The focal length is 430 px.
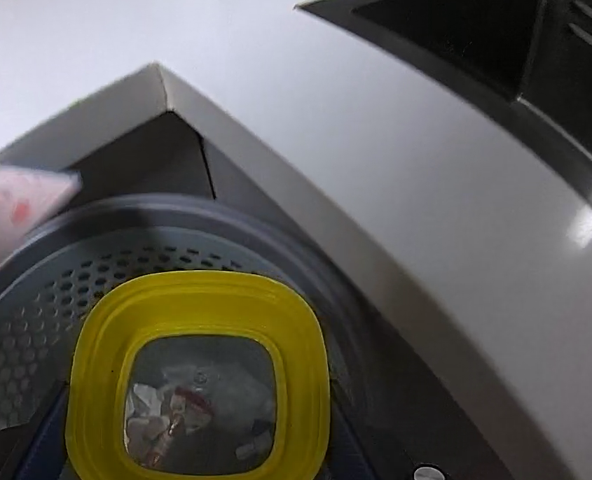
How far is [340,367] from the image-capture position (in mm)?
205

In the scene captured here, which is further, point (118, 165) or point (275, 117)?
point (118, 165)

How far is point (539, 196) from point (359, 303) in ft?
0.317

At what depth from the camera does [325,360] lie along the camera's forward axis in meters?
0.117

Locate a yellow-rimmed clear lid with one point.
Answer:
[94, 393]

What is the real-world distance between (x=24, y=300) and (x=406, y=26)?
1.087 ft

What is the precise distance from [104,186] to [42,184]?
8.6cm

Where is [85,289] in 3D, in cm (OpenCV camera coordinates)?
(-14.4, 3.3, 26.9)

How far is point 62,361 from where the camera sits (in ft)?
0.944

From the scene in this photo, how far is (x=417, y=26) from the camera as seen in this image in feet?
0.968

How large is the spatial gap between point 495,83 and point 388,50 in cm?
30.9

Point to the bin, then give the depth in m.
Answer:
(25,302), 0.236 m

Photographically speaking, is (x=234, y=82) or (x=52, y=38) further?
(x=52, y=38)

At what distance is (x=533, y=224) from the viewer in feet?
0.491

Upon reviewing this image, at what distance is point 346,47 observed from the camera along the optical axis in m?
0.215

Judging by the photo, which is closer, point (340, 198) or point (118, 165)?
point (340, 198)

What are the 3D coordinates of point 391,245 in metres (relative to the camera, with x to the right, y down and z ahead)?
(0.032, 0.001, 0.143)

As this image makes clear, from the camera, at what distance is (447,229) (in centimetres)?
14.7

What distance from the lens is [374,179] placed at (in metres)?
0.160
